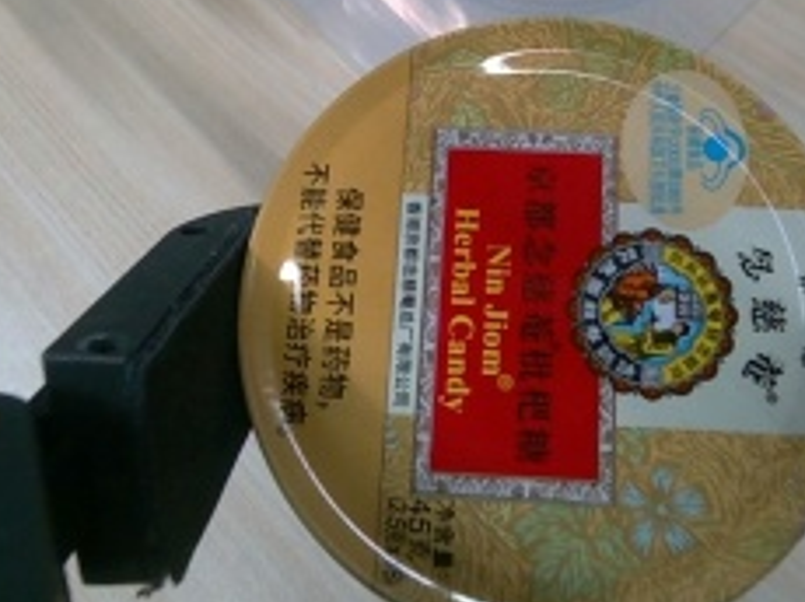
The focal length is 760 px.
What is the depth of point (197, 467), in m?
0.072
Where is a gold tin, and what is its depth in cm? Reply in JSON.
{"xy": [558, 344], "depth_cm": 7.2}
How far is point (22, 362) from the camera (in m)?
0.196
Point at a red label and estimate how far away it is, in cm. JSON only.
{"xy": [516, 407], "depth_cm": 7.1}
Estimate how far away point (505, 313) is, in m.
0.073
